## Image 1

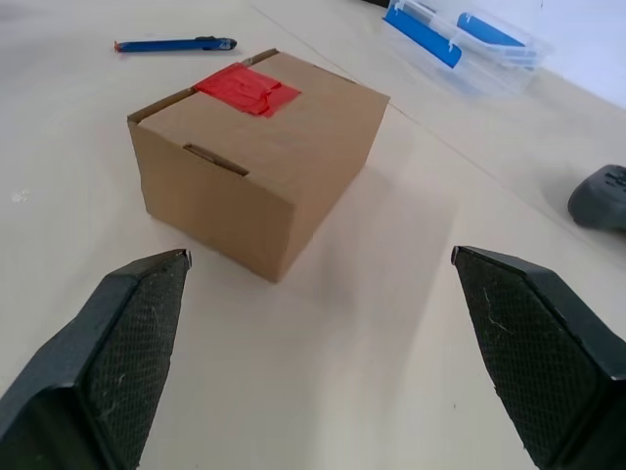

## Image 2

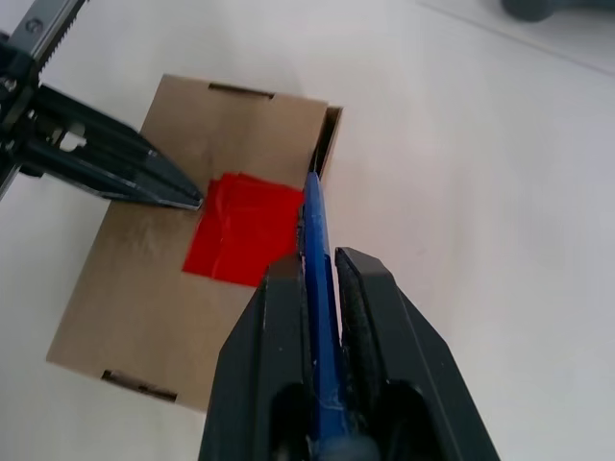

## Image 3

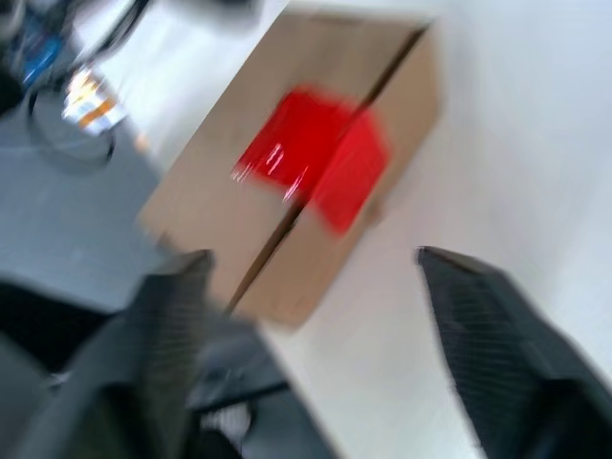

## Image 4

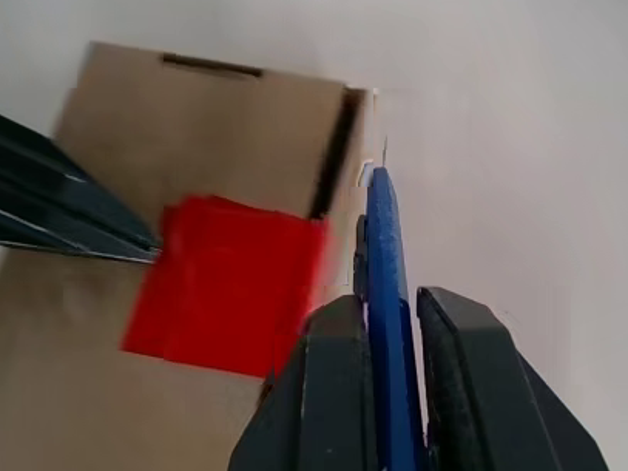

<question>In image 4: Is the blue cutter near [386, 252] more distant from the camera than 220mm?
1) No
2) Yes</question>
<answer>1</answer>
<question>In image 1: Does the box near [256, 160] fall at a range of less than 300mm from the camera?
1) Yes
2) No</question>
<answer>1</answer>
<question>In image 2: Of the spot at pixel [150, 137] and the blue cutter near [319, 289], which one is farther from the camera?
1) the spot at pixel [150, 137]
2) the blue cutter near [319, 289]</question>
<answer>1</answer>
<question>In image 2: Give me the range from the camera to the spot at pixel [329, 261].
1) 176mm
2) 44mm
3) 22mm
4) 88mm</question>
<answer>4</answer>
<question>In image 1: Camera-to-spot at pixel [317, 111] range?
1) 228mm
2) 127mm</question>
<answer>1</answer>
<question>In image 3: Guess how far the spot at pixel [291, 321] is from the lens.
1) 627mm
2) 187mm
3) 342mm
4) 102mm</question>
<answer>2</answer>
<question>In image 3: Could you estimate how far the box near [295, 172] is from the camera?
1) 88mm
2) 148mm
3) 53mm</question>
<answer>2</answer>
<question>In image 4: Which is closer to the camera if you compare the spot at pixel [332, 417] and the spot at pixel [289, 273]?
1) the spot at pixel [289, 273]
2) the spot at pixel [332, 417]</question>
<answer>2</answer>
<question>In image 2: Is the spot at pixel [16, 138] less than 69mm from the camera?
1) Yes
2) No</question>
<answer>2</answer>
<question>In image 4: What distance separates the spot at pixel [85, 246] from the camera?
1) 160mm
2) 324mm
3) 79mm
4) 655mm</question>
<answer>1</answer>
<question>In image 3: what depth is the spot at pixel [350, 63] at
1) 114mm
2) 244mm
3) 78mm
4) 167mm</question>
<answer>4</answer>
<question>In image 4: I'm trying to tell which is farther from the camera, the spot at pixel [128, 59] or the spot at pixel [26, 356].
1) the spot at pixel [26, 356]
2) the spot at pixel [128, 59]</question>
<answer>2</answer>
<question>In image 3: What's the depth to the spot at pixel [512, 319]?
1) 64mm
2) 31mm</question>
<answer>1</answer>
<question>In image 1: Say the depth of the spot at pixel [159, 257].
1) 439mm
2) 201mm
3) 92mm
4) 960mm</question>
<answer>3</answer>
